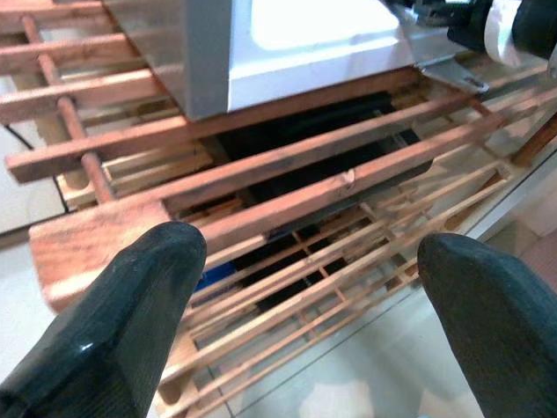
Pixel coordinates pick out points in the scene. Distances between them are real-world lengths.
What's the straight distance from pixel (x=514, y=276) over to pixel (x=197, y=106)?
In the real scene, pixel (x=514, y=276) and pixel (x=197, y=106) are separated by 16.9cm, point to point.
In terms of distance to the camera, which is greater: pixel (x=100, y=257) or pixel (x=91, y=318)?
Comparing pixel (x=91, y=318) and pixel (x=100, y=257), the more distant object is pixel (x=100, y=257).
How far off is pixel (x=514, y=276) from whoever took this picture?
The camera depth at pixel (x=514, y=276) is 6.8cm.
If I'm looking through this camera, how far away is pixel (x=197, y=106)?
Pixel (x=197, y=106) has a depth from the camera of 19.4cm.
Please verify whether the lens is less than 12cm from pixel (x=186, y=346).
No
Of pixel (x=76, y=57) and pixel (x=120, y=155), which has the smaller depth?
Of pixel (x=76, y=57) and pixel (x=120, y=155), the lower depth value goes to pixel (x=120, y=155).
